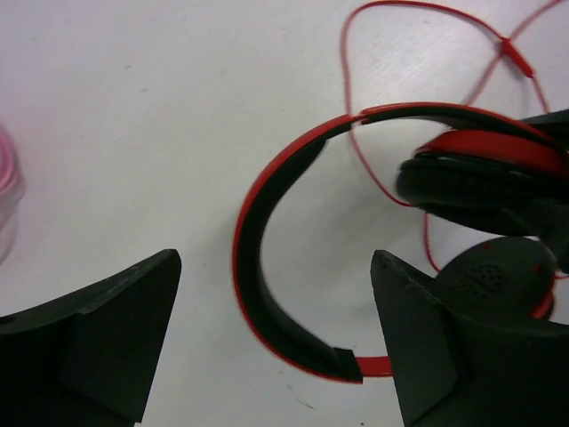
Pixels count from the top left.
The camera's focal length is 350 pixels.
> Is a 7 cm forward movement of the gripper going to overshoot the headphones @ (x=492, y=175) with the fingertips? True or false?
True.
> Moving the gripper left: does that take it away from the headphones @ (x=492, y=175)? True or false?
True.
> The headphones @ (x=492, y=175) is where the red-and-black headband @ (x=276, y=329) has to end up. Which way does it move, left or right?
right
